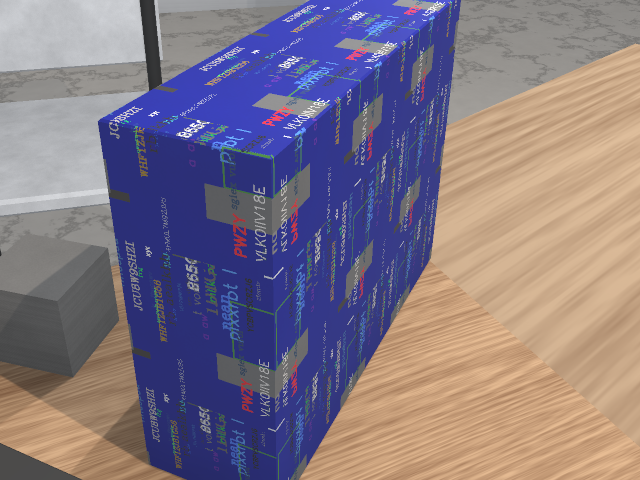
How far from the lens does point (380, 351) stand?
0.390 meters

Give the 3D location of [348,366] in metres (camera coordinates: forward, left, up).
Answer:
(0.348, -0.013, -0.058)

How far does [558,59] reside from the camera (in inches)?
125.24

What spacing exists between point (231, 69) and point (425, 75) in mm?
110

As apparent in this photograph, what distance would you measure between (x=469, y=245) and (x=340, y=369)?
0.175 metres

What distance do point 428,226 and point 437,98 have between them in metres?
0.082

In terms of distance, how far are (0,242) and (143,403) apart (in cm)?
177.9

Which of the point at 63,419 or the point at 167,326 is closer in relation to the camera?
the point at 167,326

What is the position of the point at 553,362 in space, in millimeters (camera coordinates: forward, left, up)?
(389, -119, -63)

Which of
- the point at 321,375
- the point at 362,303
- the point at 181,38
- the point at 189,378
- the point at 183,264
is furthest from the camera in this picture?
the point at 181,38

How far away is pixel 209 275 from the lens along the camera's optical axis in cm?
25.2

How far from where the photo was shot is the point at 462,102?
2763mm

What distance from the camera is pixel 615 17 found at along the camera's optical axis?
146.50 inches

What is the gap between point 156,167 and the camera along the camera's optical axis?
23.9 centimetres

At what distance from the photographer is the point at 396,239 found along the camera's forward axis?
37.4 cm

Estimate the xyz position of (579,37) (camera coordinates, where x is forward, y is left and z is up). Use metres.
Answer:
(3.440, -1.173, 0.916)

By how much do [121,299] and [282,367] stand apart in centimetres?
18.3

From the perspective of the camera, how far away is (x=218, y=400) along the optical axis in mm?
283

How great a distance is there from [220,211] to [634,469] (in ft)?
0.716

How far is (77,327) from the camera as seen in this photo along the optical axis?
1.199 feet

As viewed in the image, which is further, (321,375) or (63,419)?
(63,419)

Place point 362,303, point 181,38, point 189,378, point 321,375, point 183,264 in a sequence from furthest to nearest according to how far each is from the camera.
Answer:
point 181,38 > point 362,303 > point 321,375 > point 189,378 > point 183,264
